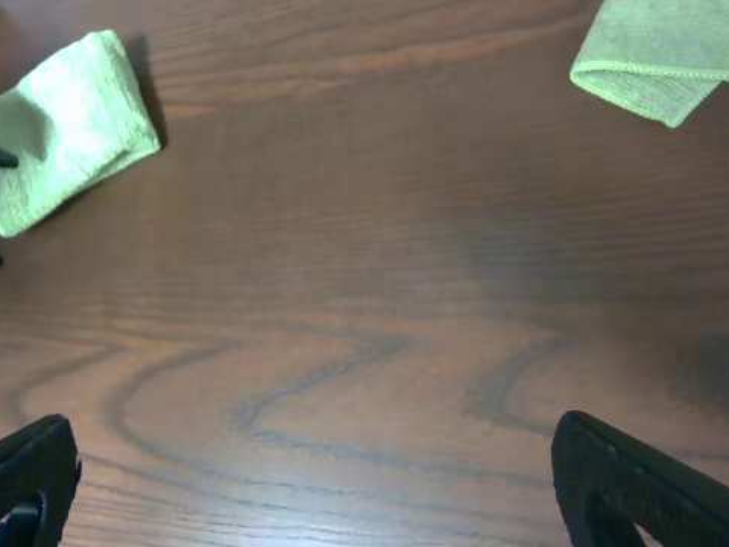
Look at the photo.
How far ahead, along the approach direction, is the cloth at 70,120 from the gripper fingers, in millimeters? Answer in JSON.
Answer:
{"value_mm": 320}
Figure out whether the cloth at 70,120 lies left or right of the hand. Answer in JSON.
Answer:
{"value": "left"}
